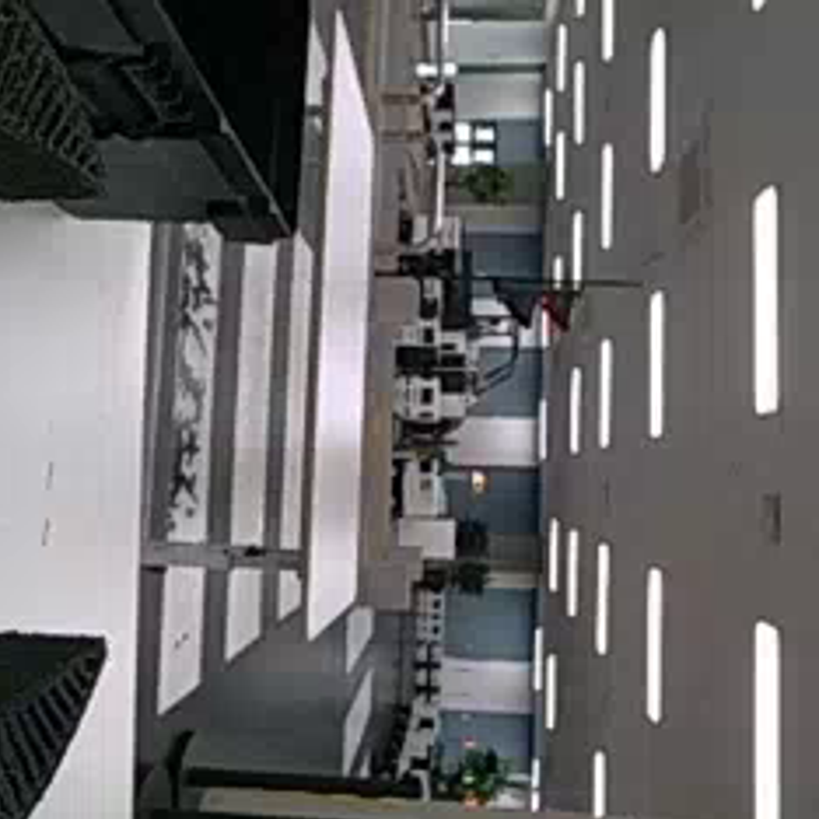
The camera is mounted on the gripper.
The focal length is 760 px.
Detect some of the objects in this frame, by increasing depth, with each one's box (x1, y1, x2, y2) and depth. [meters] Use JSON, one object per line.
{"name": "rectangular ceiling light", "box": [752, 186, 780, 416], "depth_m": 4.256}
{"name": "rectangular ceiling light", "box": [644, 567, 665, 724], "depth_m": 6.511}
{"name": "rectangular ceiling light", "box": [648, 290, 665, 441], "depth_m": 6.733}
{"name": "rectangular ceiling light", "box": [648, 28, 668, 175], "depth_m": 6.860}

